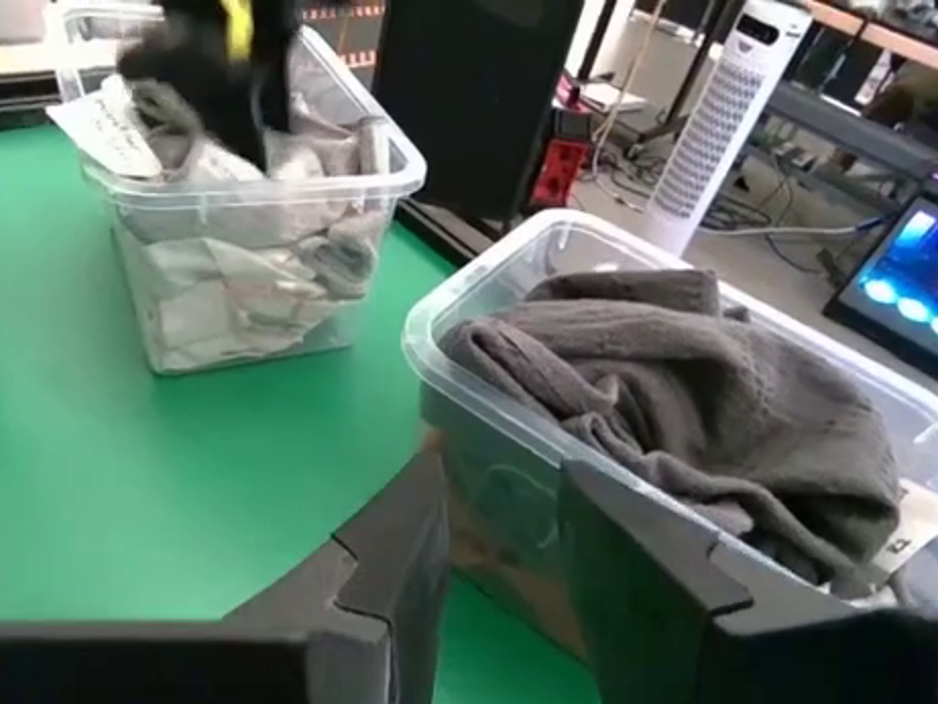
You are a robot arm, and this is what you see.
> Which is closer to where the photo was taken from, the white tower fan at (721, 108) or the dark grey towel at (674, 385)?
The dark grey towel, I think.
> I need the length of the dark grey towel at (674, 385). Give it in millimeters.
Estimated 185 millimeters.
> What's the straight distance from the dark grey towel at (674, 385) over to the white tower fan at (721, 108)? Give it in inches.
Looks like 74.3 inches.
